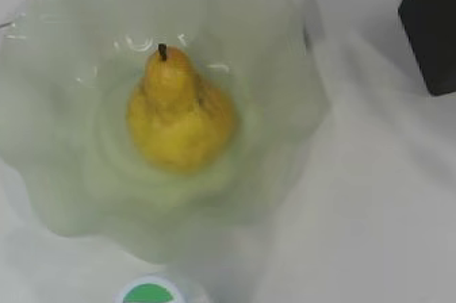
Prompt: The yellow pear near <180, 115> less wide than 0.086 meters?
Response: Yes.

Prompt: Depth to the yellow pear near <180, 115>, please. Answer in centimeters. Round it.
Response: Approximately 41 centimeters.

